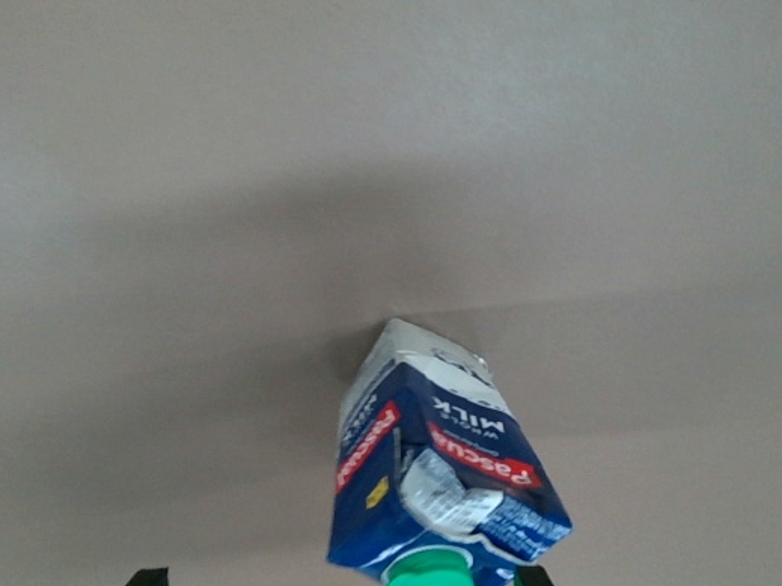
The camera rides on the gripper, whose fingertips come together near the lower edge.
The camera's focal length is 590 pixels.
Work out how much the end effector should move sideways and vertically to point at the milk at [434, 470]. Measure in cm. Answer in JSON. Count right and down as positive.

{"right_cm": 3.0, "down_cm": -1.8}

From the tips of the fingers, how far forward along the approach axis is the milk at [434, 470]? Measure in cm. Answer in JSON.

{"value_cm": 4.0}

